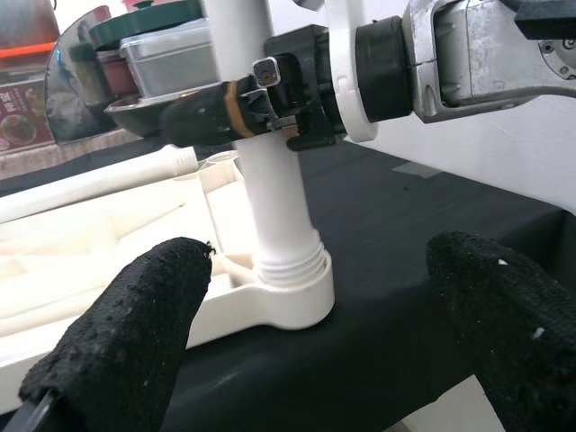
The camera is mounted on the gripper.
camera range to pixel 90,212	46.3 centimeters
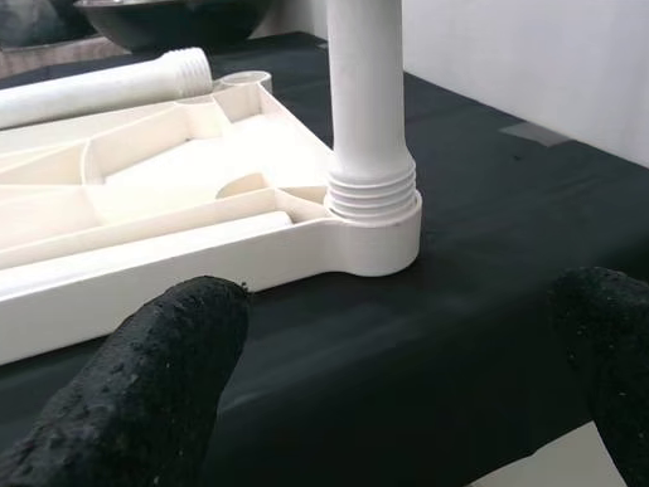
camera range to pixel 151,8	85.3 centimeters
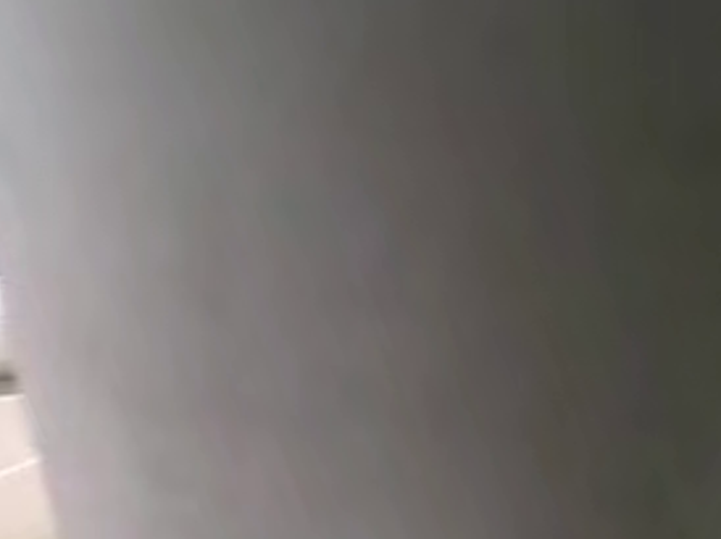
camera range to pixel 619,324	4.3 centimeters
